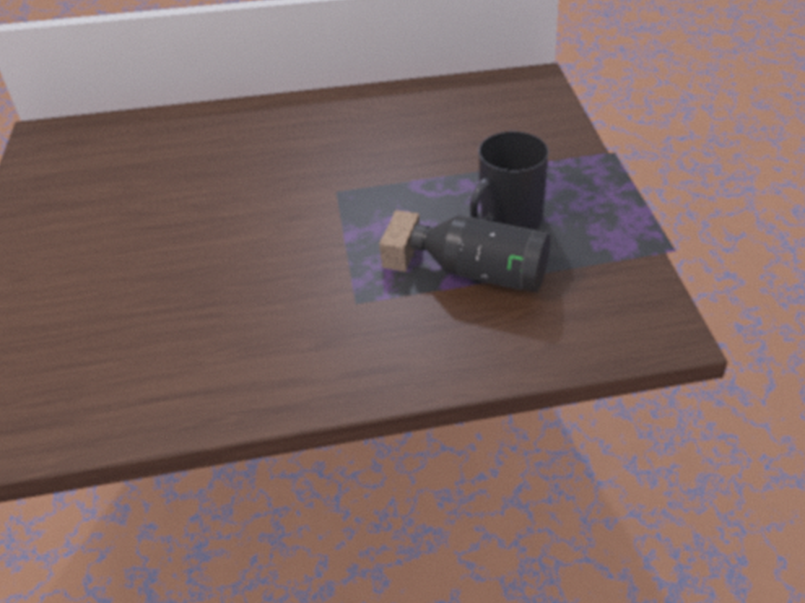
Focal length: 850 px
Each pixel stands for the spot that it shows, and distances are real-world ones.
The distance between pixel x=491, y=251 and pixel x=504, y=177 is 10.0 centimeters.
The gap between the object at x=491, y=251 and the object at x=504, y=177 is 0.6 centimeters.
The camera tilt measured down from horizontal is 45°.
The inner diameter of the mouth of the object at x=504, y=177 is 8.1 centimeters.
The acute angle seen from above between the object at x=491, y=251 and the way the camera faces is 64°.
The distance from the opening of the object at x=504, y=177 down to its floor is 9.7 centimeters.
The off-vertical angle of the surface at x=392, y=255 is 0°.
